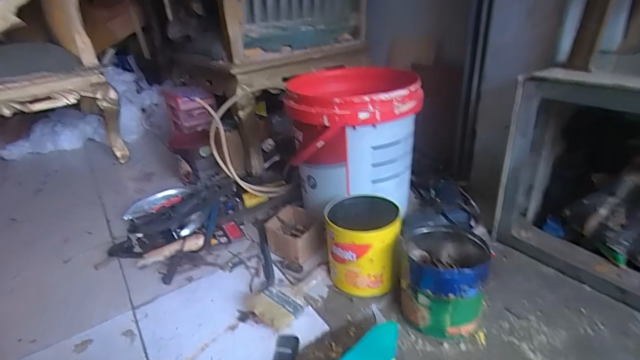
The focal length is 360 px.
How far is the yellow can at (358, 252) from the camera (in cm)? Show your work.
Edges: (362, 194), (362, 297)
Actual size ≈ 21.7 cm
Size in the image = 297 - 194 = 103 px
Depth = focal length × actual size / size in the image = 360 × 21.7 / 103 = 75.8 cm
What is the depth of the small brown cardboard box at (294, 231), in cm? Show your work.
Edges: (266, 233), (324, 233)
Actual size ≈ 13.8 cm
Size in the image = 324 - 266 = 58 px
Depth = focal length × actual size / size in the image = 360 × 13.8 / 58 = 85.7 cm
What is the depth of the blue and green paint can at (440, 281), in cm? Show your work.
Edges: (445, 225), (445, 338)
Actual size ≈ 21.3 cm
Size in the image = 338 - 225 = 113 px
Depth = focal length × actual size / size in the image = 360 × 21.3 / 113 = 67.9 cm
